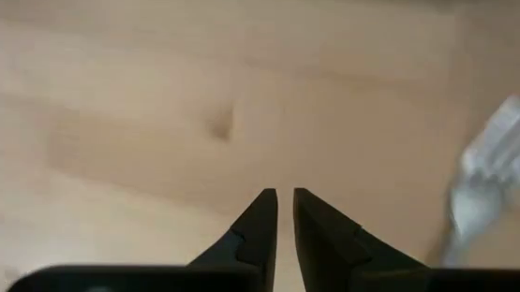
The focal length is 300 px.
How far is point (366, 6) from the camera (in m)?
0.142
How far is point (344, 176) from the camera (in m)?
0.160
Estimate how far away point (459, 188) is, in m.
0.147
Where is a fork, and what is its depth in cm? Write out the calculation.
Location: (512, 148)
Endpoints: (462, 157), (511, 197)
Size in pixels = √((511 − 462)² + (197 − 157)²) = 63 px
Real size ≈ 2.9 cm
Depth = focal length × real size / size in pixels = 300 × 2.9 / 63 = 13.8 cm
